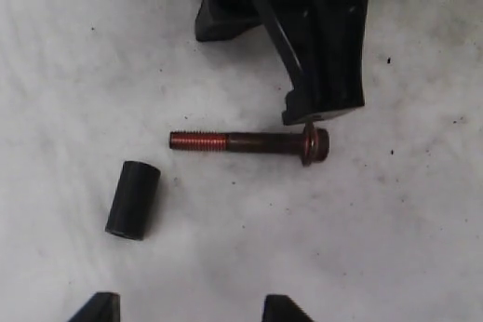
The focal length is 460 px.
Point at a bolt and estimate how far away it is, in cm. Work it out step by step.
Position in the image: (309, 144)
Opposite edges: (200, 151), (329, 143)
Size in pixels = √((329 − 200)² + (151 − 143)²) = 129 px
Physical size ≈ 6.0 cm
Depth = focal length × physical size / size in pixels = 460 × 6.0 / 129 = 21.4 cm
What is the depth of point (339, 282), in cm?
21.6
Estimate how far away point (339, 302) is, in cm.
21.5
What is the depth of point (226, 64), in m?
0.23
